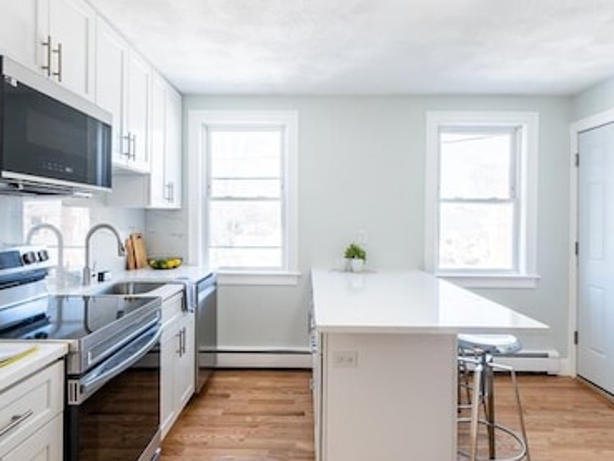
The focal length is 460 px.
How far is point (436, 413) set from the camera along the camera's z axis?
2094 millimetres

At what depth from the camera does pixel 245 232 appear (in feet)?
13.2

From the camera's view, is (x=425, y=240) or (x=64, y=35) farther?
(x=425, y=240)

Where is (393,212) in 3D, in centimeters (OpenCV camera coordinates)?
(74, -17, 390)

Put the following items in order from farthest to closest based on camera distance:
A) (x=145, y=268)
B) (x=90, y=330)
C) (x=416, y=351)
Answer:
(x=145, y=268), (x=416, y=351), (x=90, y=330)

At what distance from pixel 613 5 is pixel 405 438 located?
227 cm

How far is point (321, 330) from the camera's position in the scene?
182 cm

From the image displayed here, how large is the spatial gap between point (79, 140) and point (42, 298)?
2.69 feet

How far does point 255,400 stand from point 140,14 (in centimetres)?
256

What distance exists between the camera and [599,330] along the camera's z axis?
11.5ft

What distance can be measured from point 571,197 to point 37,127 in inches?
152

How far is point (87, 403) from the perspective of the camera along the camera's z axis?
1527mm

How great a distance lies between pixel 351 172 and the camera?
3894 mm

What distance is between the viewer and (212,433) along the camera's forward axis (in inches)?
110

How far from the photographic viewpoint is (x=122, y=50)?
99.7 inches

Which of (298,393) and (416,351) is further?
(298,393)

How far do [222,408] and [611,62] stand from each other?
3.47m

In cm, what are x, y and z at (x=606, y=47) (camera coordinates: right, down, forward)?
(180, -111, 272)

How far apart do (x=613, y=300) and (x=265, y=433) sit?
2.63 meters

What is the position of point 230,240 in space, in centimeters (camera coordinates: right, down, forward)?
(-68, 8, 402)

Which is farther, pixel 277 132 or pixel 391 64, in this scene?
pixel 277 132

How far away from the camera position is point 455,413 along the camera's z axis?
2091 millimetres

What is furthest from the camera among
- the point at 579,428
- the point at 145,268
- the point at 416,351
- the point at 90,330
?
the point at 145,268
